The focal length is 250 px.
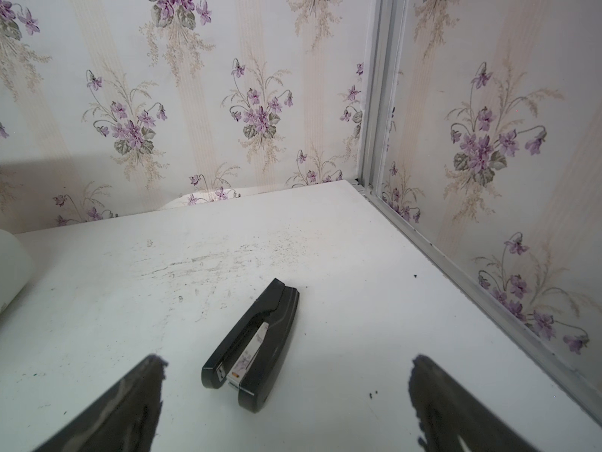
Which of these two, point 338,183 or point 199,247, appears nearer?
point 199,247

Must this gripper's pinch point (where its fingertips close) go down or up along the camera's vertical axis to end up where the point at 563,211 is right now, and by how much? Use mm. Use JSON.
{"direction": "up", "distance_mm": 63}

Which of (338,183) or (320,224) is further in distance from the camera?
(338,183)

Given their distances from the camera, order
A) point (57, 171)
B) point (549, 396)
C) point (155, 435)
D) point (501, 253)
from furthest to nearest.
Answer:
1. point (57, 171)
2. point (501, 253)
3. point (549, 396)
4. point (155, 435)

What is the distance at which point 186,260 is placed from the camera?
32.9cm

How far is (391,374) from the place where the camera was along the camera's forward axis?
216mm

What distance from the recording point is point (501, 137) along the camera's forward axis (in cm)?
30.4

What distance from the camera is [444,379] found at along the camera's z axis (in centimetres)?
8.4

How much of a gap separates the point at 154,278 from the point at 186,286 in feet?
0.159

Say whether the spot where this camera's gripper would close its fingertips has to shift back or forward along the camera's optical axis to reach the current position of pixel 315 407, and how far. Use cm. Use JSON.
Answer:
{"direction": "forward", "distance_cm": 9.9}

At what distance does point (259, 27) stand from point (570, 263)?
19.38 inches

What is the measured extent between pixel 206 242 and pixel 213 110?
0.766 feet

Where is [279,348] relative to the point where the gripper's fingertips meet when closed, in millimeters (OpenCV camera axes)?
(-11, 45, 117)

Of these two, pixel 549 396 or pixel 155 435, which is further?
pixel 549 396

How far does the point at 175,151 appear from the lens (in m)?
0.449

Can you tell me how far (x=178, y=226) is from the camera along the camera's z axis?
39.4 centimetres

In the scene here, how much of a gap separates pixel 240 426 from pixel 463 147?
0.385 metres

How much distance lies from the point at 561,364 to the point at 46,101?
0.719 meters

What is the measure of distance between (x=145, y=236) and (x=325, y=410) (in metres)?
0.336

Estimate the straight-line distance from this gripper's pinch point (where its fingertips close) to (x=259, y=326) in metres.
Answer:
0.138

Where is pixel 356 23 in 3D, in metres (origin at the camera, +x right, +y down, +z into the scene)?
(0.094, -0.326, 0.446)

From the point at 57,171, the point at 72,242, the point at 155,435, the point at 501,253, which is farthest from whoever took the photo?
the point at 57,171

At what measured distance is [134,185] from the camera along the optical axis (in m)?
0.448

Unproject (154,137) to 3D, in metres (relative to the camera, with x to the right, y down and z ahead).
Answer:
(-0.260, -0.146, 0.428)

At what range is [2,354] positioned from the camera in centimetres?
21.9

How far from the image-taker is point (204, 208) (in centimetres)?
44.2

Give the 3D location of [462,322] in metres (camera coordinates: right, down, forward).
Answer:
(0.154, 0.086, 0.258)
